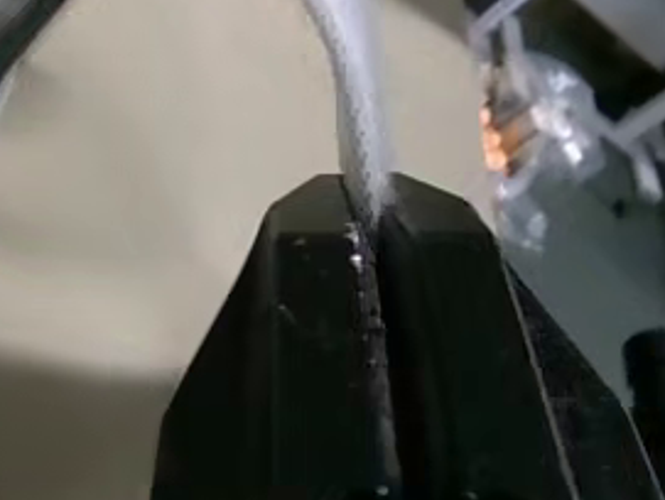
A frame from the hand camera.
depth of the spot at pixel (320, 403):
6.3 cm.
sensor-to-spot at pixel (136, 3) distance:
16.0 cm.
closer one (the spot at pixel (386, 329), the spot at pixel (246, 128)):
The spot at pixel (386, 329).
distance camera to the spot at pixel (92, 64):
14.6 cm.
